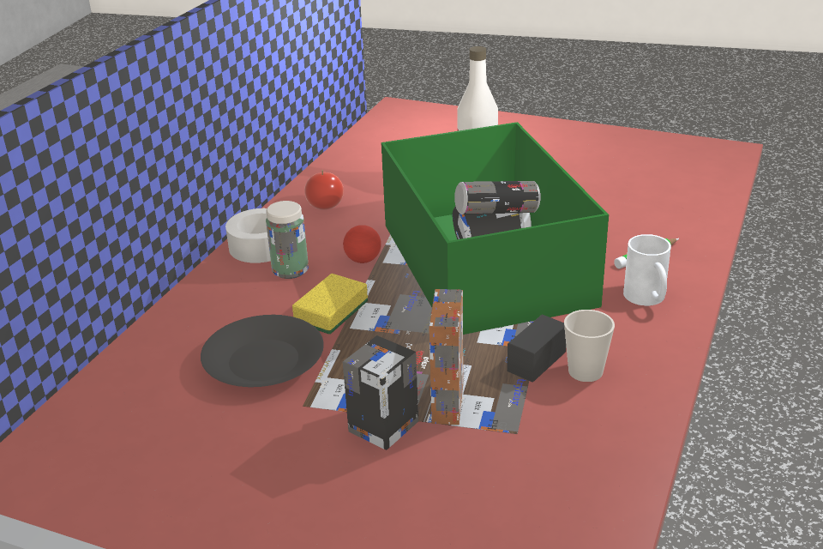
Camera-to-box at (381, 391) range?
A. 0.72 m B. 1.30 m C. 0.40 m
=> B. 1.30 m
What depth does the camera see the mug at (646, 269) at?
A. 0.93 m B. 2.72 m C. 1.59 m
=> C. 1.59 m
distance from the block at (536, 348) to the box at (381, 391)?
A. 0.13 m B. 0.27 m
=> B. 0.27 m
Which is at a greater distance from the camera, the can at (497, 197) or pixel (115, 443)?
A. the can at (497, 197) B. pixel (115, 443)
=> A. the can at (497, 197)
